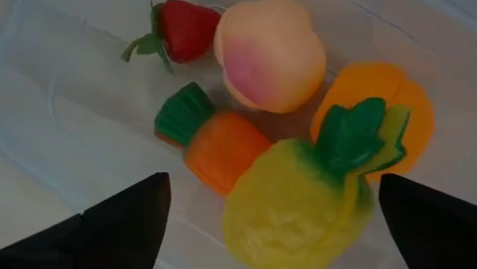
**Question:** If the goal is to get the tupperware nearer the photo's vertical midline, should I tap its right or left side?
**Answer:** left

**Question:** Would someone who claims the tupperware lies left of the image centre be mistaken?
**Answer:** no

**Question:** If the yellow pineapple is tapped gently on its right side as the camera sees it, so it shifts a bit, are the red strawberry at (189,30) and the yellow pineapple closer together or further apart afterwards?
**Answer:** closer together

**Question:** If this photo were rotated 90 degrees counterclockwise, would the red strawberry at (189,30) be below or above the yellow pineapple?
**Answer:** below

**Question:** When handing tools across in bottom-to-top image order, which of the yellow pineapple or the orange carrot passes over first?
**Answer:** the yellow pineapple

